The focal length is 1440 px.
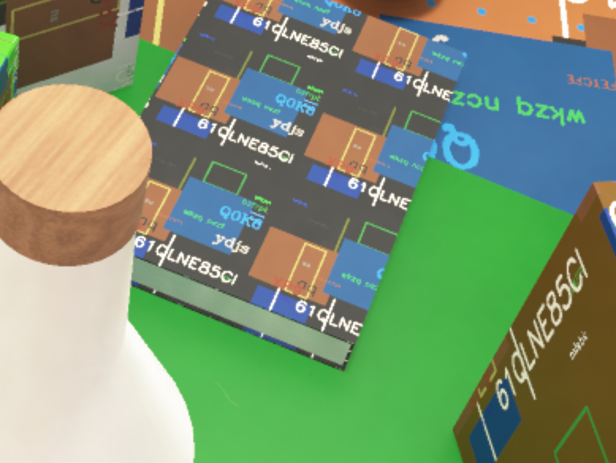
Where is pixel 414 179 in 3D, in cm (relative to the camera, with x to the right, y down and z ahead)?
(4.7, -2.3, 64.5)

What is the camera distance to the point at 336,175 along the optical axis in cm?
63.8

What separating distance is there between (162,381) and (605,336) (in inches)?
7.03

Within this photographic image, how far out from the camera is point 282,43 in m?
0.679

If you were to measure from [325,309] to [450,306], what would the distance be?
6.9cm

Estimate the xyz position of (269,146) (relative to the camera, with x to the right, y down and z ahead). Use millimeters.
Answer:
(-17, -38, 640)

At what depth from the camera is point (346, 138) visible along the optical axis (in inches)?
25.64

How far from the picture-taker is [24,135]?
26.2cm

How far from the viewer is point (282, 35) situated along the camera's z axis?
26.84 inches

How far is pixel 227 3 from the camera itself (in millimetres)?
687

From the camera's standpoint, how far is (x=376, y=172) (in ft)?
2.110

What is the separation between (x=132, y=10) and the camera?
2.068 feet
